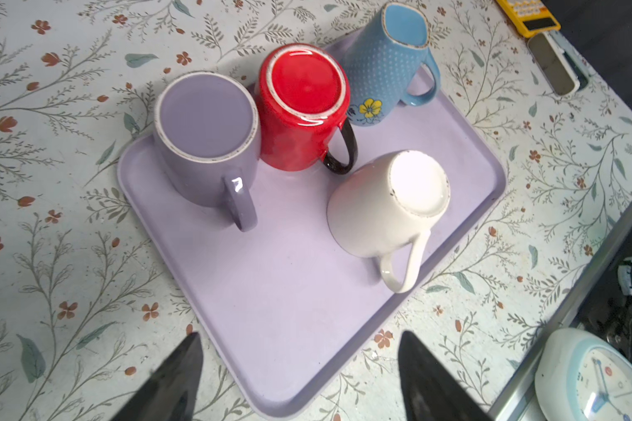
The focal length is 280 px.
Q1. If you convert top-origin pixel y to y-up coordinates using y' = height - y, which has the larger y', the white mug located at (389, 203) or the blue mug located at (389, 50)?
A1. the blue mug

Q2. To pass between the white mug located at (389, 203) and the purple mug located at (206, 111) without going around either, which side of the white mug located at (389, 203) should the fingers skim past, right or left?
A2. left

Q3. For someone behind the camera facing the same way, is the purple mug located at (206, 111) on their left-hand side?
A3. yes

